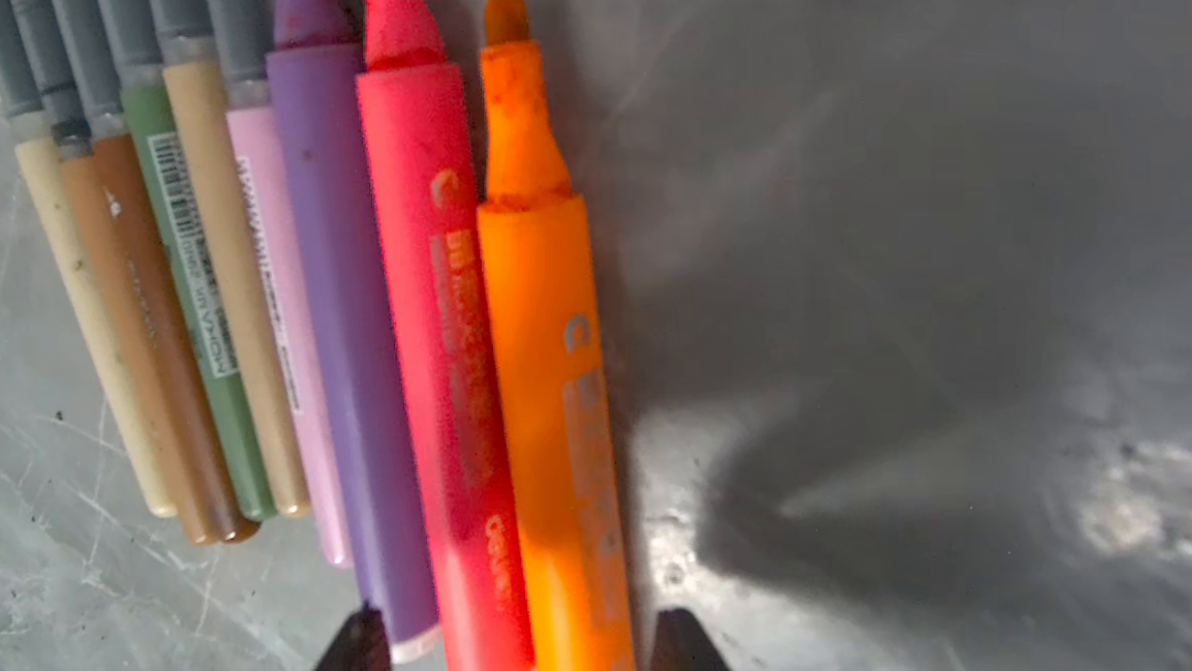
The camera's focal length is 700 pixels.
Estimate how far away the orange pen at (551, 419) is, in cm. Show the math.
Actual size ≈ 1.5 cm
Edge pixels: (505, 425), (611, 412)
Size in the image = √((611 − 505)² + (425 − 412)²) = 107 px
Distance from the camera = focal length × actual size / size in the image = 700 × 1.5 / 107 = 9.8 cm
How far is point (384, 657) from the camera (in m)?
0.096
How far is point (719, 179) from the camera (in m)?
0.092
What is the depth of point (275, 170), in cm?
11.3
